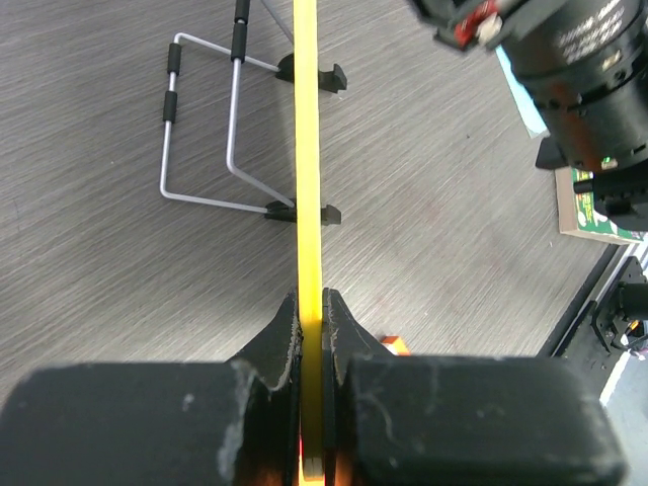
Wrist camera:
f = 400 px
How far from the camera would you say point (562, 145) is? 8.8 inches, roughly.
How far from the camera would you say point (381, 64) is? 19.1 inches, roughly.
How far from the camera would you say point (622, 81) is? 7.5 inches, roughly.
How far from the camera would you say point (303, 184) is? 4.4 inches, roughly.
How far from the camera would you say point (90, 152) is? 12.4 inches, roughly.
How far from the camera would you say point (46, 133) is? 11.9 inches, roughly.
